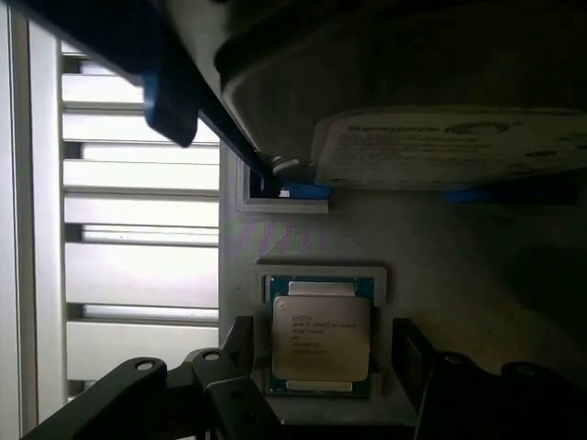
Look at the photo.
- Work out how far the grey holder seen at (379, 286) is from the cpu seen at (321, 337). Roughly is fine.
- 3 centimetres
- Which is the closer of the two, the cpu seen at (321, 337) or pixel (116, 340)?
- The cpu seen at (321, 337)
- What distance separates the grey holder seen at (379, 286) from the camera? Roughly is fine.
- 16 centimetres
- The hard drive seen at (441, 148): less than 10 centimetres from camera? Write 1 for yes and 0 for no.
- 1
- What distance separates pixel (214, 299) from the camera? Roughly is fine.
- 17 centimetres
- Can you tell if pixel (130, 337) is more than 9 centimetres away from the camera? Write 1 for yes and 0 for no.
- 1
